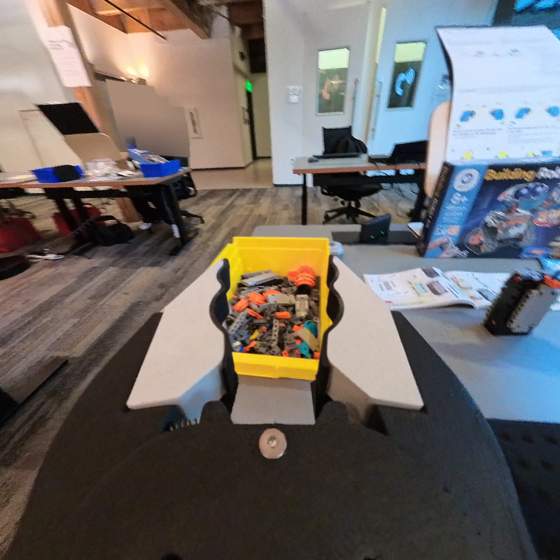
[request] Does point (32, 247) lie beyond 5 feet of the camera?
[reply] Yep
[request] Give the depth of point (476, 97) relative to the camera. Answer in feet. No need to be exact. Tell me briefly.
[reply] Roughly 2 feet.
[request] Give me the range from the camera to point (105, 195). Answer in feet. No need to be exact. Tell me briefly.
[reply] The depth is 7 feet.
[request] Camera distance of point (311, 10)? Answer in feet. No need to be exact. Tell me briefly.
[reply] Its depth is about 11 feet.
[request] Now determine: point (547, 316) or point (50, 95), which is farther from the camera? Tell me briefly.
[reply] Looks like point (50, 95).
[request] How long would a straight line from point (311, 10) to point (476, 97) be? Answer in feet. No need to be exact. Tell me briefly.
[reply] Straight line: 14 feet.
